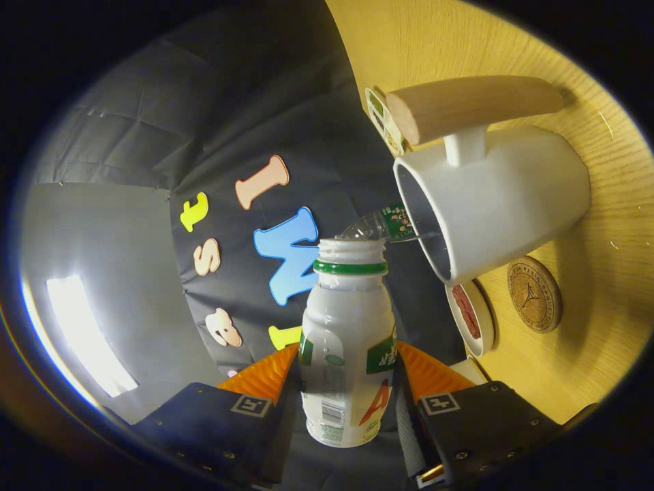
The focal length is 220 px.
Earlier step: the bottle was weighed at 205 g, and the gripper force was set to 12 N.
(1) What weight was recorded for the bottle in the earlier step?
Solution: The bottle's recorded weight was 205 g.
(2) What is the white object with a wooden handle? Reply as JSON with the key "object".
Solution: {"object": "mug"}
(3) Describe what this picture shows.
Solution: A gripper with orange fingers holds an open white bottle near a white mug with a wooden handle, with colourful letters on a dark cloth and a wooden surface around them.
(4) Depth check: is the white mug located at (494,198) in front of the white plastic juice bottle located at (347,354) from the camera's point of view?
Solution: yes
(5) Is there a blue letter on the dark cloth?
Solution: Yes, there is.
